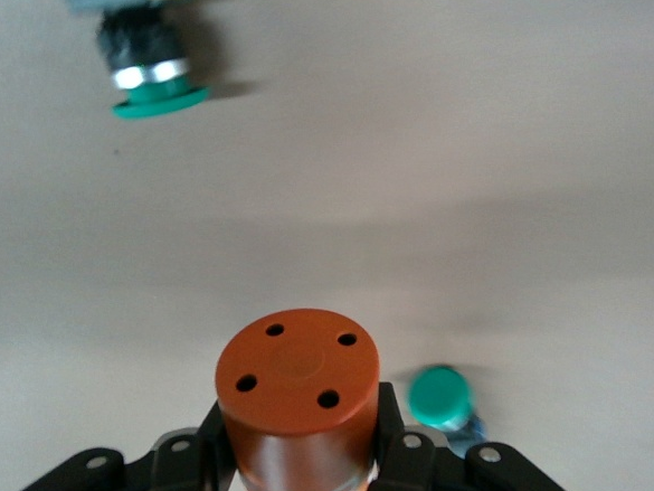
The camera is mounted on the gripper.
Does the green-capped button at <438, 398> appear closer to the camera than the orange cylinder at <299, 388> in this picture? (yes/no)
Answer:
no
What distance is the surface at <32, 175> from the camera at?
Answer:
roughly 22.6 cm
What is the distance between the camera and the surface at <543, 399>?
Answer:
roughly 27.3 cm
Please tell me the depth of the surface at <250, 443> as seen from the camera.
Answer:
roughly 11.1 cm
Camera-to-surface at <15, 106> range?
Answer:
roughly 20.5 cm
